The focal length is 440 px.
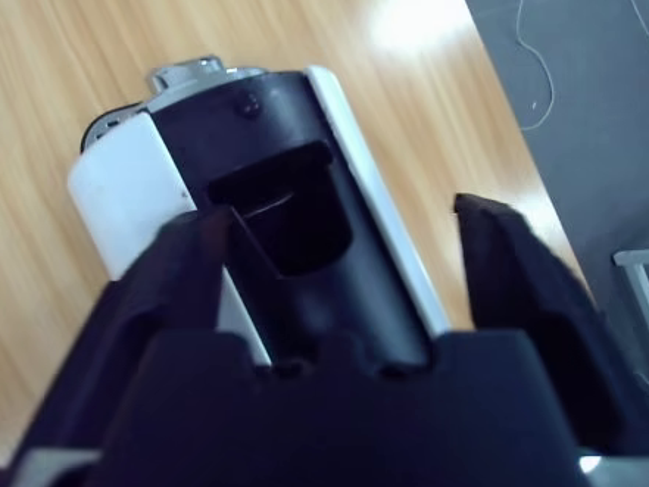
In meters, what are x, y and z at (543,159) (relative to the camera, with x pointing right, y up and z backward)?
(0.787, 0.301, -1.534)

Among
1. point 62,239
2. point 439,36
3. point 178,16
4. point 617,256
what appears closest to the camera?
point 62,239

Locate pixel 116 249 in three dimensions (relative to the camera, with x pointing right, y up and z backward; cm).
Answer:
(-5.9, -0.2, -12.7)

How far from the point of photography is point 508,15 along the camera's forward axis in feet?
5.094

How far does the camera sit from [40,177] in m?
0.295

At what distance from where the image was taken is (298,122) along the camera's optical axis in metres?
0.130

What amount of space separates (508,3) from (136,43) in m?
1.655

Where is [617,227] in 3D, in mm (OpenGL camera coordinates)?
(1137, 63, -1657)

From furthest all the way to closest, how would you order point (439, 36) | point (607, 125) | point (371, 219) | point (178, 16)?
point (607, 125) → point (439, 36) → point (178, 16) → point (371, 219)

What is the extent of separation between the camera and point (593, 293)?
5.104ft

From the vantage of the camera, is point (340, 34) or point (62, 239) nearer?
point (62, 239)

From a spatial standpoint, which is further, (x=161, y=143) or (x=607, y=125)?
(x=607, y=125)

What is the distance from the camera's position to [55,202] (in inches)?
11.66

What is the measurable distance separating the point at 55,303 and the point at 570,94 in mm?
1863

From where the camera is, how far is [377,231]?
138mm

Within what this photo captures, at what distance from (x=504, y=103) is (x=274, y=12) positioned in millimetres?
263

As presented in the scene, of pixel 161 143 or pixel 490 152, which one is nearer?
pixel 161 143

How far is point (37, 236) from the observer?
290 millimetres

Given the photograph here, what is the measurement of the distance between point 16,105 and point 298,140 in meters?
0.264

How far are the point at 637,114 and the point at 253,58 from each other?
2.059m

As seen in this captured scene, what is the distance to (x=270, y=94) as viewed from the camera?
12.7 cm

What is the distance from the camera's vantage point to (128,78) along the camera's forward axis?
322 mm

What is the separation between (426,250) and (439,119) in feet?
0.440
